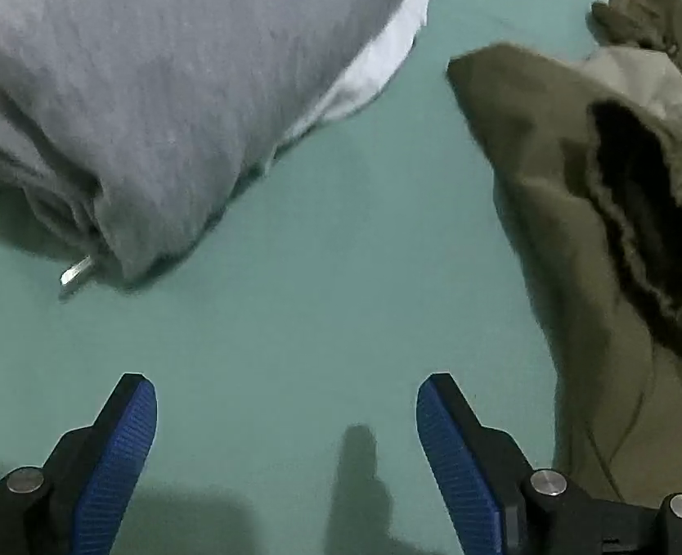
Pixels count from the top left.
Prompt: quick check: pixel (474,402) or the folded grey garment seen at (128,40) closer to cam?
Response: The folded grey garment seen at (128,40)

Prompt: Estimate depth: pixel (61,220). Measure in cm.
Response: 15.7cm

Prompt: Which lies at the greater depth: pixel (630,74) or pixel (289,285)?
Response: Pixel (630,74)

